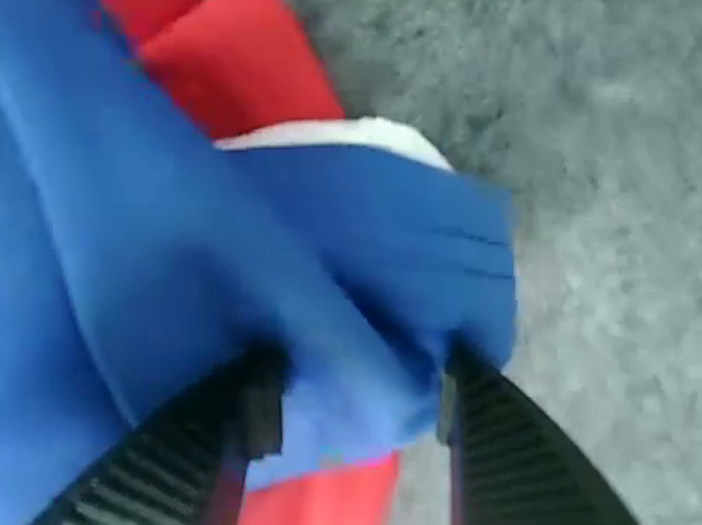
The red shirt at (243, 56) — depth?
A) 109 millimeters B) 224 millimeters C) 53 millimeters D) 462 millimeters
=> A
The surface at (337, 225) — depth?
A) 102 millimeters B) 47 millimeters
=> A
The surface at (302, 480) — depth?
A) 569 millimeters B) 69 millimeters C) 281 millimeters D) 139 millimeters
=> D
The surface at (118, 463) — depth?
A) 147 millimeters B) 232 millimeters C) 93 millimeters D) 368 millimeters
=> C
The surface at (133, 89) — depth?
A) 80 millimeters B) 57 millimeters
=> A
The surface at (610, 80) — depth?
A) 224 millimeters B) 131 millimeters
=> B
